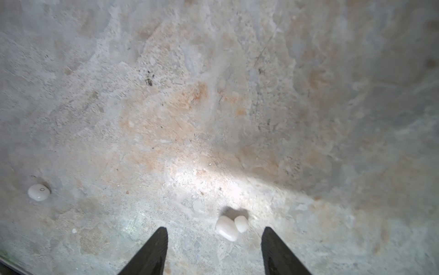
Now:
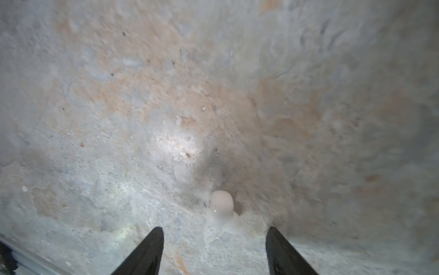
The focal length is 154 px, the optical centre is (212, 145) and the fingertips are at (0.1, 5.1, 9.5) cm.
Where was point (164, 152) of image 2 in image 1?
[186, 192]
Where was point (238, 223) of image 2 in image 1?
[241, 239]
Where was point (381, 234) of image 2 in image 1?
[336, 236]
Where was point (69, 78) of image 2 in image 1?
[124, 151]
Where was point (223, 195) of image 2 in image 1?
[228, 219]
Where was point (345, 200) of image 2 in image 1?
[306, 214]
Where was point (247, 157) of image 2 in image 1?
[240, 191]
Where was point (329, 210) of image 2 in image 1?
[299, 223]
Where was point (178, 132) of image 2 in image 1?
[195, 179]
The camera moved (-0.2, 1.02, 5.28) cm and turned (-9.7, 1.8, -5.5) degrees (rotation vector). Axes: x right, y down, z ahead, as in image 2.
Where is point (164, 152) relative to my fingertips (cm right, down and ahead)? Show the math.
In image 1: (186, 192)
Lens distortion: small
Corrected for the turn = (186, 192) rotated by (9.7, -1.8, 5.5) degrees = (179, 162)
Parallax in x = 179 - 164 = 15 px
Pixels from centre = 179 - 212 = -33 px
Depth = (focal length * move right - pixels from centre * move ahead) / parallax = (154 * (-0.2) - (-33) * 5.28) / 15 = (-30.8 - (-174.24)) / 15 = 143.44 / 15 = 9.6 cm
Right of the camera = (x - centre x) * depth / focal length = (164 - 212) * 9.6 / 154 = -3.0 cm
Down from the camera = (y - centre y) * depth / focal length = (152 - 145) * 9.6 / 154 = 0.4 cm
Offset = (right, down, depth) - fingertips = (-3.0, 0.4, 9.6) - (0.1, 5.1, 9.5) = (-3.1, -4.7, 0.1) cm
If I closed now, would that point be between the fingertips? no
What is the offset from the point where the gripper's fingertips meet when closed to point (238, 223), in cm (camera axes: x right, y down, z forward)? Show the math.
In image 1: (241, 239)
Lens distortion: small, but non-square pixels can throw off triangulation
Depth: about 10.3 cm
Right of the camera: about 1.7 cm
Down from the camera: about 4.8 cm
Offset = (right, down, depth) - fingertips = (1.7, 4.8, 10.3) - (0.1, 5.1, 9.5) = (1.6, -0.3, 0.8) cm
If I closed now, would that point be between the fingertips? maybe
